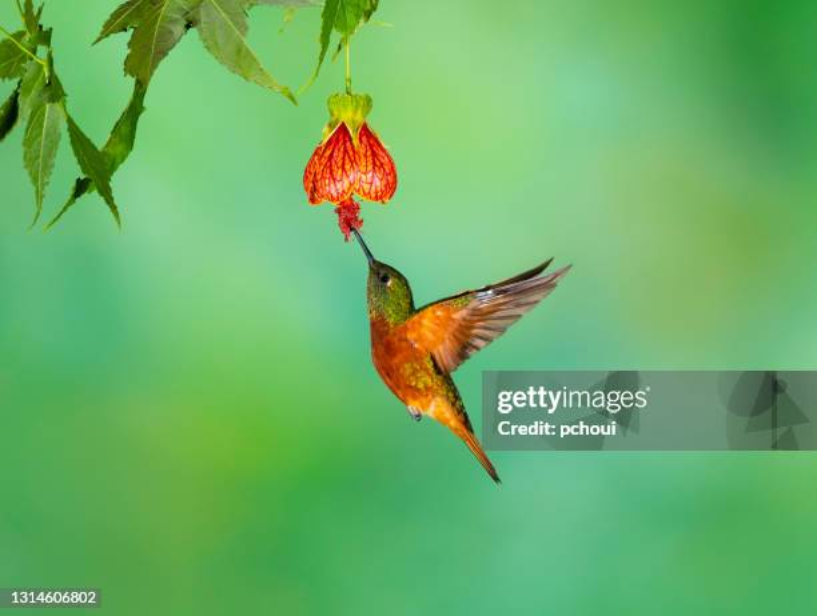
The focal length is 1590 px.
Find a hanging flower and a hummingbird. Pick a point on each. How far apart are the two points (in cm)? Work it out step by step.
Hanging flower: pixel (349, 162), depth ≈ 52.6 cm
Hummingbird: pixel (442, 338), depth ≈ 65.3 cm
Offset in the image plane ≈ 6.9 cm
Depth offset = 65.3 − 52.6 = 12.7 cm
Distance = √(offset in the image plane² + depth offset²) = √(6.9² + 12.7²) = 14.5 cm
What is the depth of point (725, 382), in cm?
86.8
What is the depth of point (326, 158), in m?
0.53
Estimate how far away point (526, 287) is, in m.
0.63
